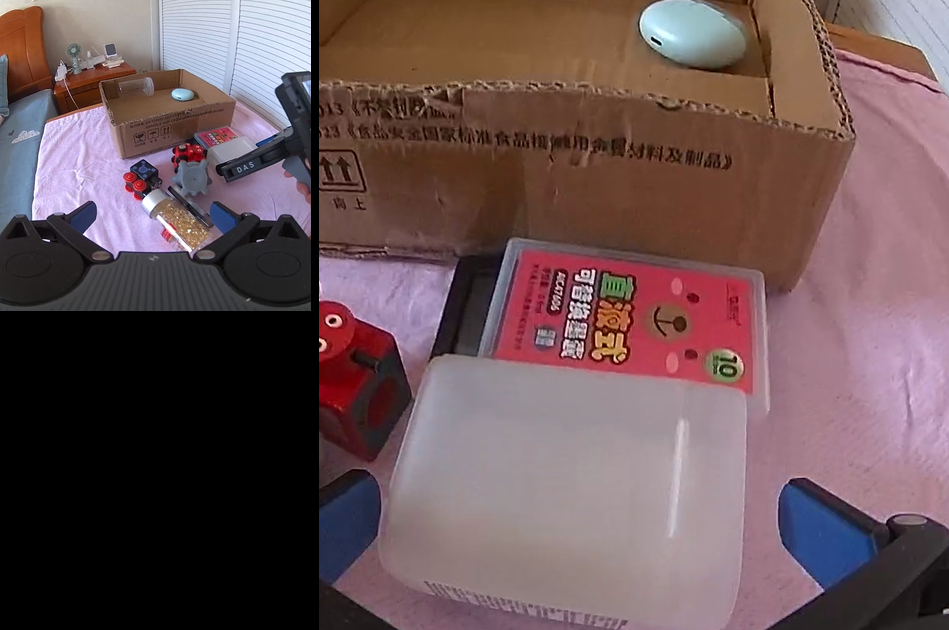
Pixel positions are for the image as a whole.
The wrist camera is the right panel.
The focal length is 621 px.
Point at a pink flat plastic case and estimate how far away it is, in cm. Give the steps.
Position in the image: (637, 322)
Opposite edges: (496, 286), (766, 345)
Apparent size = sqrt((766 - 496)^2 + (345 - 286)^2) = 276 px
Physical size: about 8.8 cm
Depth = focal length * physical size / apparent size = 621 * 8.8 / 276 = 19.8 cm
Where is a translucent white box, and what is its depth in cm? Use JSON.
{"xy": [569, 497], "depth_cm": 13.8}
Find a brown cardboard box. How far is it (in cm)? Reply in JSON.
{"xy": [479, 165], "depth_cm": 18.7}
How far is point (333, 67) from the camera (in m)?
0.282
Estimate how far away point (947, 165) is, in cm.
27.5
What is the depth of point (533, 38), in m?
0.306
